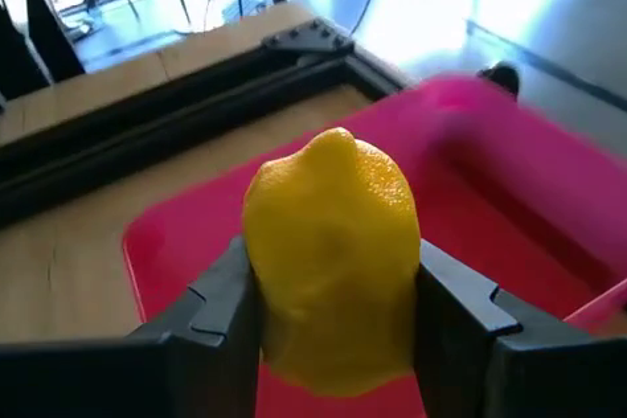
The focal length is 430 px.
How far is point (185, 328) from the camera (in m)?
0.061
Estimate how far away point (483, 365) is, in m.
0.064
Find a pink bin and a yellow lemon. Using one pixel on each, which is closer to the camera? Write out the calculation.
Pink bin: pixel (537, 208), depth ~ 20.6 cm
Yellow lemon: pixel (328, 208), depth ~ 8.7 cm
Compare the depths: 8.7 < 20.6
Answer: yellow lemon
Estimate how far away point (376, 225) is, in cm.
8.6
